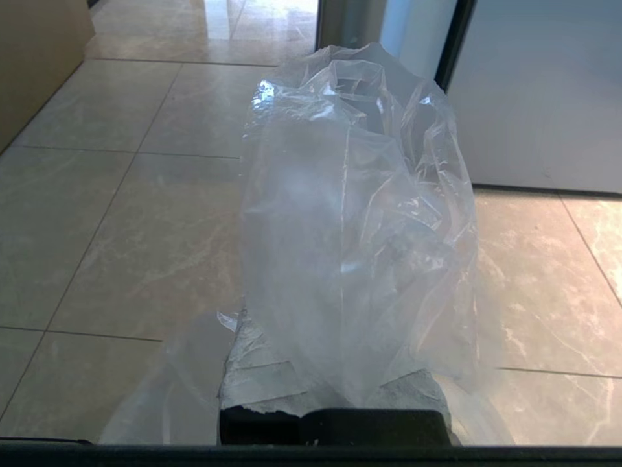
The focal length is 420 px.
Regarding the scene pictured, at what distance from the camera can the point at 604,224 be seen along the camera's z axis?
44.97 inches

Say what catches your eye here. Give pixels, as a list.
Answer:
- trash bag (356, 215)

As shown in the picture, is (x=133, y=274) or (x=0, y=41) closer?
(x=133, y=274)

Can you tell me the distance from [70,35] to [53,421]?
1426 millimetres

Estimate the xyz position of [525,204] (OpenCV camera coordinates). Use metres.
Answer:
(0.570, -0.077, 1.174)

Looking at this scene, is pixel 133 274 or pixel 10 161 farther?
pixel 10 161

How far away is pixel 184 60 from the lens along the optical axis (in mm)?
1648

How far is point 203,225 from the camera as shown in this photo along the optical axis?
3.365 feet

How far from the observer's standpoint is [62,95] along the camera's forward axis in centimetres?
140.7

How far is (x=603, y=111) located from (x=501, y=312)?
54.7cm

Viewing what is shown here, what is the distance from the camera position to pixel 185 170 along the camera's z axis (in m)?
1.168

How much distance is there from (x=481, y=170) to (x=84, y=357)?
1.044 metres

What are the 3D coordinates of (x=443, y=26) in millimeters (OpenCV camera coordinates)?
(284, -448, 931)

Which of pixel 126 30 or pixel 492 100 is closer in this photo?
pixel 492 100

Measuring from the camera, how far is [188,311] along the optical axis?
2.795ft

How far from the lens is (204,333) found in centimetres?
81.9

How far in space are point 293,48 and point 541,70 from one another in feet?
3.576

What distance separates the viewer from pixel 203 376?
76.0 cm
